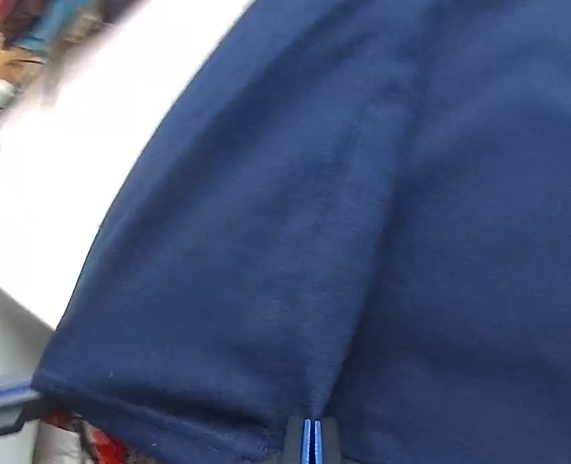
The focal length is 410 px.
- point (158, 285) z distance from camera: 17.2 cm
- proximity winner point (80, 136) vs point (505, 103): Point (505, 103)
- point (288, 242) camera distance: 16.0 cm
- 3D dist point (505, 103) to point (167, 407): 18.8 cm
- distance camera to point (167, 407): 15.1 cm
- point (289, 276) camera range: 15.4 cm
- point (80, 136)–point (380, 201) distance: 32.1 cm
